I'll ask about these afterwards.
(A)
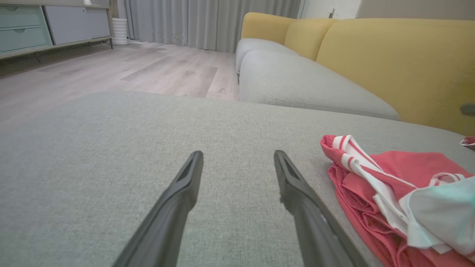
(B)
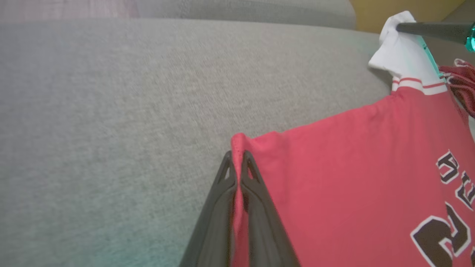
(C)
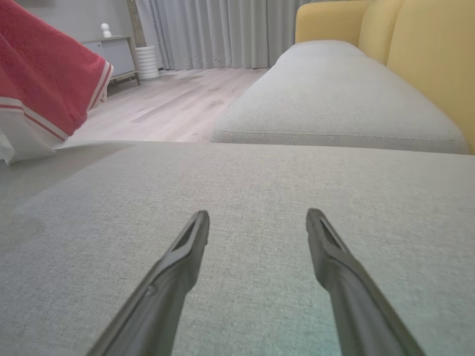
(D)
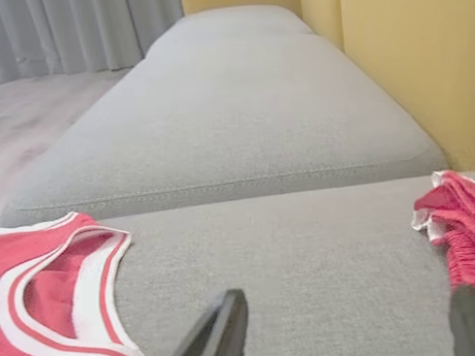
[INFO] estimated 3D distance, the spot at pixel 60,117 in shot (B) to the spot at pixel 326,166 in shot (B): 0.2 metres
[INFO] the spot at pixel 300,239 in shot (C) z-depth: 0.2 metres
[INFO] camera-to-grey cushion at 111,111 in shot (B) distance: 0.1 metres
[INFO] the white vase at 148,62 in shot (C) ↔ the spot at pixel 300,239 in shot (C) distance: 3.5 metres
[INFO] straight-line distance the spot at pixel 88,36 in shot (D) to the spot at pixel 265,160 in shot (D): 3.4 metres
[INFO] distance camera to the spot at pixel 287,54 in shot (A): 1.3 metres
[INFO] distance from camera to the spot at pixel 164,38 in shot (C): 3.6 metres
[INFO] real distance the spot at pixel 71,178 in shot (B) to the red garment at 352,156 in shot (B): 0.2 metres
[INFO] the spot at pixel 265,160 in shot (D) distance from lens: 0.6 metres
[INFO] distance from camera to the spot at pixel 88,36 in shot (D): 3.7 metres
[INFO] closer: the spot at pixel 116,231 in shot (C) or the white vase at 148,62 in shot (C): the spot at pixel 116,231 in shot (C)
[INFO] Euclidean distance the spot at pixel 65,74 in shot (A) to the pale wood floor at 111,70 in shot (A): 0.3 metres
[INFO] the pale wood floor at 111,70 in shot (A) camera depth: 1.6 metres
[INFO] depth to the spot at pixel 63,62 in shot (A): 1.7 metres
